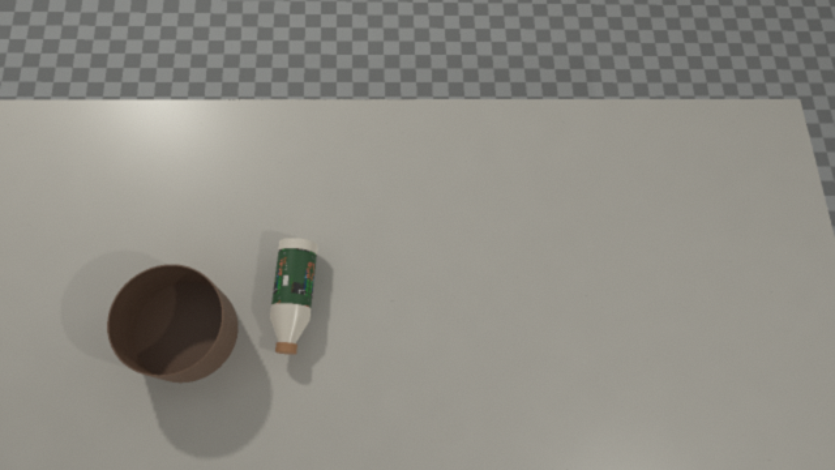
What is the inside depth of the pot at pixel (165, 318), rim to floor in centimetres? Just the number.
9.4

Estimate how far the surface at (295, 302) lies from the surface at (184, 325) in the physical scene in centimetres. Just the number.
17.5

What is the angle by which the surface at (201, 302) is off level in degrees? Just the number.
0

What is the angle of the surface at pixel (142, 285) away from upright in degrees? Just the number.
0

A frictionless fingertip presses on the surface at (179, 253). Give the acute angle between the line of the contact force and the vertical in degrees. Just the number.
0

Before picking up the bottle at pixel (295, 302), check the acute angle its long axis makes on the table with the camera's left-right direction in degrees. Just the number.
87

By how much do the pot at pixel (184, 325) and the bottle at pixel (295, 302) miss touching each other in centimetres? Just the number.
5.0

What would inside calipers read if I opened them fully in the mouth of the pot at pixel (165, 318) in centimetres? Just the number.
14.5

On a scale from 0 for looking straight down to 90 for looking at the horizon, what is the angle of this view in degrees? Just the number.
18

